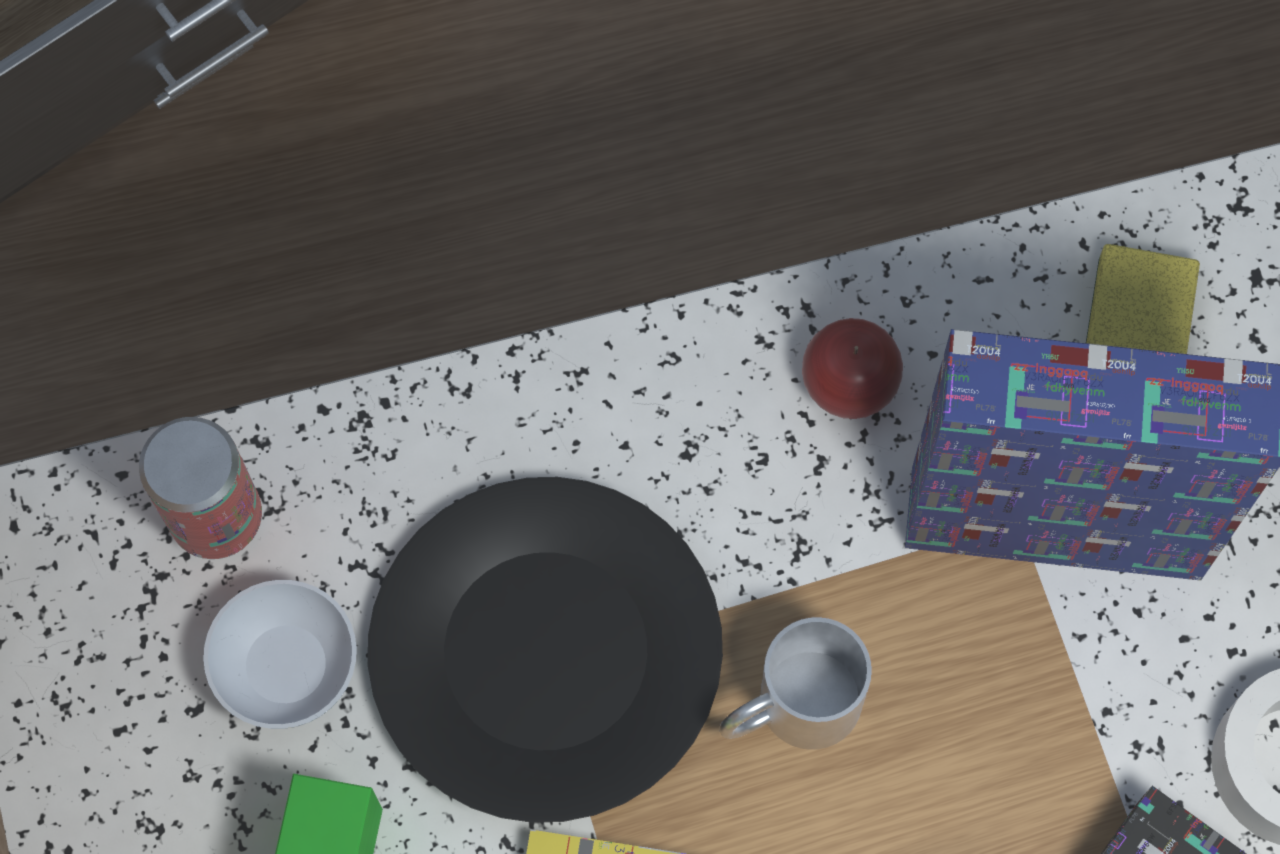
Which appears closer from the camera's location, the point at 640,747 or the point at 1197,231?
the point at 640,747

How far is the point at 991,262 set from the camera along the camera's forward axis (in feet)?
6.60

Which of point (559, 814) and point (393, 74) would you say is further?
point (393, 74)

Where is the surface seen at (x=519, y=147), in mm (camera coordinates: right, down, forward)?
(-126, -292, 2924)

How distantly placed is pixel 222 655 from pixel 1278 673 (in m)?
0.71

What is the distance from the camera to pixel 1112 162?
2.91m

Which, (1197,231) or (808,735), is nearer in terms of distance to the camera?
(808,735)

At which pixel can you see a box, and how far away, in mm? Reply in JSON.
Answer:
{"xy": [1091, 454], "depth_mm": 1707}

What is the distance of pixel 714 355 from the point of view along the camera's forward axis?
1.99 meters

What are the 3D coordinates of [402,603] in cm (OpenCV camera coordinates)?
(-16.3, 12.1, 192.1)

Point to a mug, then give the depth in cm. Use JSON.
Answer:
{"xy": [808, 686], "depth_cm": 190.9}

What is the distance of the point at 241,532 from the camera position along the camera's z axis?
1.91m

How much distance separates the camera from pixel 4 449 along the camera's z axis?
111.13 inches

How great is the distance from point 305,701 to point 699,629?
0.27 meters

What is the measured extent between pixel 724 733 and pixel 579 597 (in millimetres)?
153

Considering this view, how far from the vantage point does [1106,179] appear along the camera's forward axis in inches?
114.47

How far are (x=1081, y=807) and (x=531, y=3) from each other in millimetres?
1364

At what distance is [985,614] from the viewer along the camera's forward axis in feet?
6.33

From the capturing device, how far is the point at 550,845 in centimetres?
186.0
